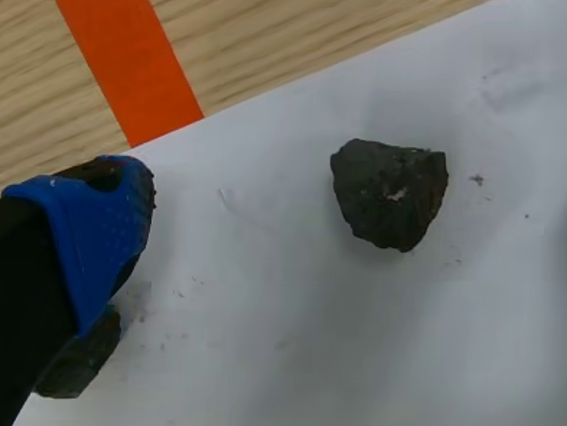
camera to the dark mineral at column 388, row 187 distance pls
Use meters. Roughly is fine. Approx. 0.12 meters
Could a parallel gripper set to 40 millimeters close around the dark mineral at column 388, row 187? Yes
